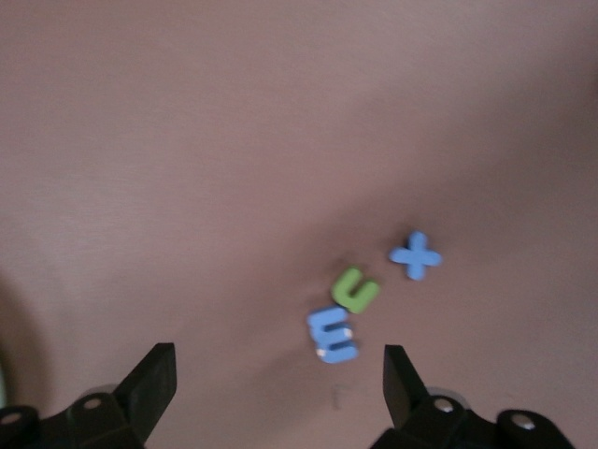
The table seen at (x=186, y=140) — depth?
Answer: 215 millimeters
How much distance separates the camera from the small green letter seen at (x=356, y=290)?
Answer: 232 millimeters
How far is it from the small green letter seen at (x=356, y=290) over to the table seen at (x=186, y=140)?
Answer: 139 millimeters
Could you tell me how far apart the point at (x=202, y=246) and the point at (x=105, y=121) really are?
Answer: 93 millimeters
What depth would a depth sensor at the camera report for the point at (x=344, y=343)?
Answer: 237 millimeters
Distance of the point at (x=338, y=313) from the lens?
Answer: 230 millimeters
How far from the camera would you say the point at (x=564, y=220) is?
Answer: 225 millimeters
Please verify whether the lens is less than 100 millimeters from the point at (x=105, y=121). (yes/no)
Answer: No
